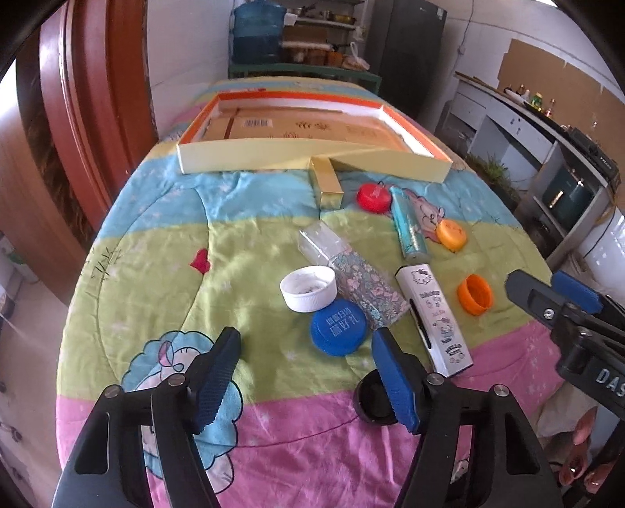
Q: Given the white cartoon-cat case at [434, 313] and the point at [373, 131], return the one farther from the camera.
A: The point at [373, 131] is deeper.
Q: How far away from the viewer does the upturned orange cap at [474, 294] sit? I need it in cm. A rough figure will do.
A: Its depth is about 16 centimetres.
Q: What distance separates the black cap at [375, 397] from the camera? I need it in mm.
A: Its depth is about 102 millimetres.
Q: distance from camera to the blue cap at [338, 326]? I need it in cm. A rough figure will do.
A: Close to 12 centimetres.
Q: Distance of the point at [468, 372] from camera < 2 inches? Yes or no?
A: no
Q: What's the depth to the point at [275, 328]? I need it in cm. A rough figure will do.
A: Close to 13 centimetres.
